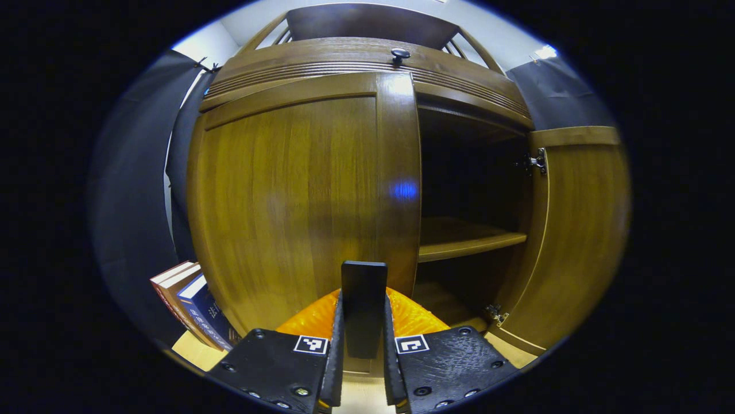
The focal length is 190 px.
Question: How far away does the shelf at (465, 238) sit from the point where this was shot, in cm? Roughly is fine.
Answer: 27

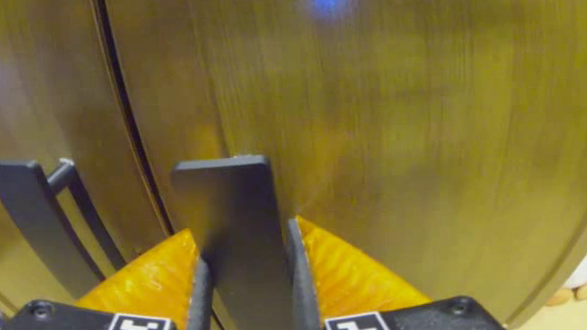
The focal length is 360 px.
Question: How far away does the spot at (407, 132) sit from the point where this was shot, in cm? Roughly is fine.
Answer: 13

